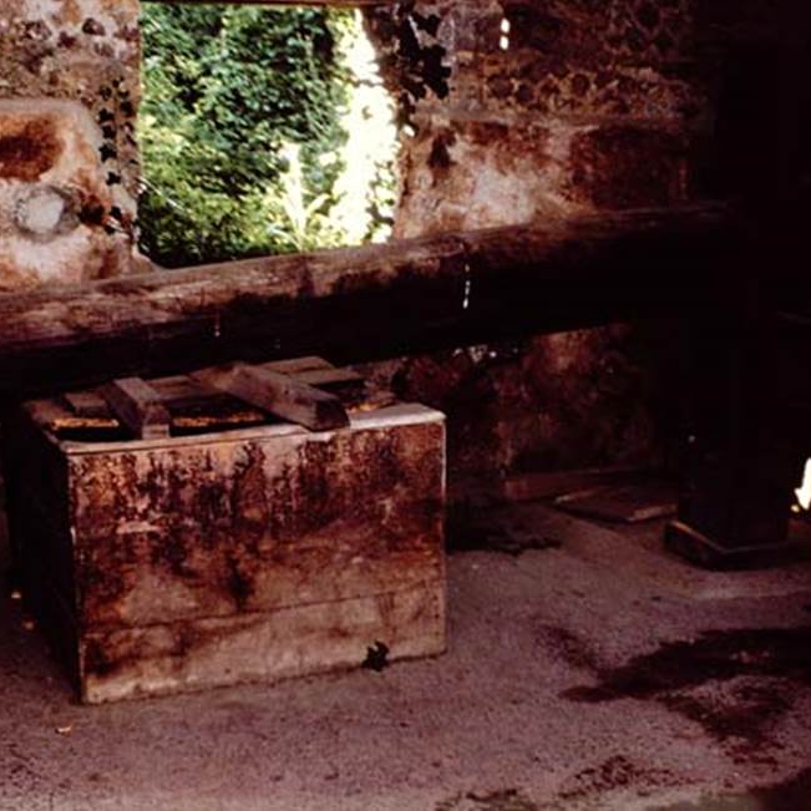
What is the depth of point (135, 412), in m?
2.994
